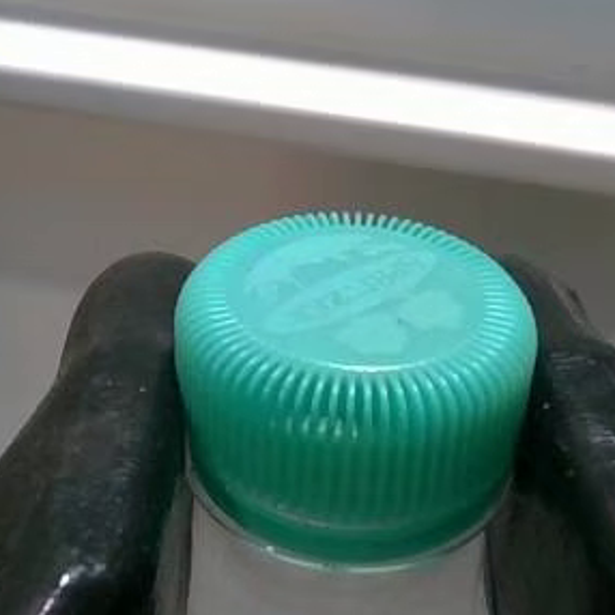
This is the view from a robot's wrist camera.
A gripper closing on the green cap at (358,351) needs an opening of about 28 mm.
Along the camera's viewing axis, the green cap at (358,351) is 67 mm out.
